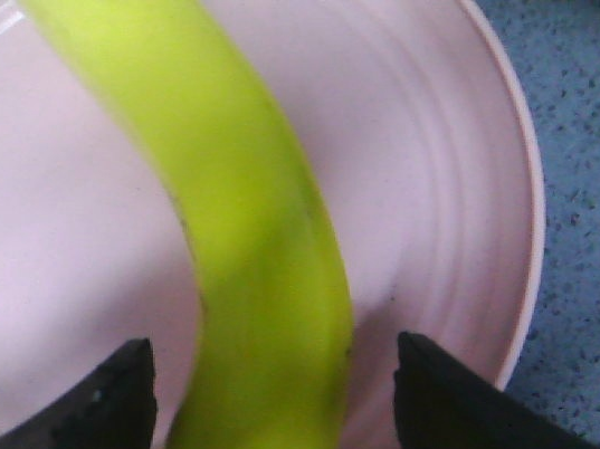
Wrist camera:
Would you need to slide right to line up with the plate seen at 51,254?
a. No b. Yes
a. No
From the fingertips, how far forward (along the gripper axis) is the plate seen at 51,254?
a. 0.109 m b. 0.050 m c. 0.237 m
b. 0.050 m
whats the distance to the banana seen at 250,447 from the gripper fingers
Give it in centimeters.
1.0 cm.
